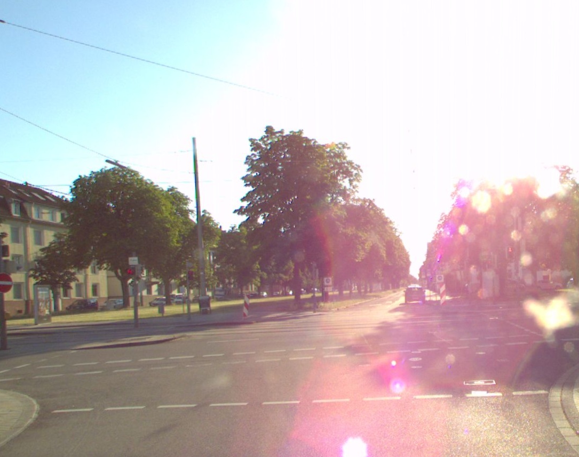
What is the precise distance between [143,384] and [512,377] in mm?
6182

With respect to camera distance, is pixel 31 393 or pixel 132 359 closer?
pixel 31 393

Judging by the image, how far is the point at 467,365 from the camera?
881cm

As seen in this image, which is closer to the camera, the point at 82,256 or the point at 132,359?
the point at 132,359

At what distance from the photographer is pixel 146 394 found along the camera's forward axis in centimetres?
852

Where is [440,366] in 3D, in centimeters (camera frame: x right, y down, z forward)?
(278, 250, 905)

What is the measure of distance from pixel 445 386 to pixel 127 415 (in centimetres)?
424

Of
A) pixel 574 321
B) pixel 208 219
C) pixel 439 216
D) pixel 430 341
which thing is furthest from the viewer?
pixel 208 219

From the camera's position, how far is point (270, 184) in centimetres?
3858

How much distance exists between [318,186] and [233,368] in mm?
28706

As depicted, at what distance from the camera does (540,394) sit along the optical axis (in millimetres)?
6208

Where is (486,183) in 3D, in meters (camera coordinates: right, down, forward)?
(14.43, -3.43, 36.22)

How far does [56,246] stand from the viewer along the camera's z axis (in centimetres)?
6799

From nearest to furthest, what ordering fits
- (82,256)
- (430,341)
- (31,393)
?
(31,393), (430,341), (82,256)

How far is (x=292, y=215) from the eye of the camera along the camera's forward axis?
4128 cm

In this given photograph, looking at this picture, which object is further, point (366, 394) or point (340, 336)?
point (340, 336)

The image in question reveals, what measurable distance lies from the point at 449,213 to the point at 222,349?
3856 centimetres

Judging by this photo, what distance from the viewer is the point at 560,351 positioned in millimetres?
9547

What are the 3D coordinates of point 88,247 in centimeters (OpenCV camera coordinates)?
(-2030, 235, 6318)

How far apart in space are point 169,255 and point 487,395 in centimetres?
6240

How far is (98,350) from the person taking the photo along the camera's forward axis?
15.9 meters

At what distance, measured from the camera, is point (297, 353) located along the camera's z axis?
12274mm

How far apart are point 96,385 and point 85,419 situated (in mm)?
2901
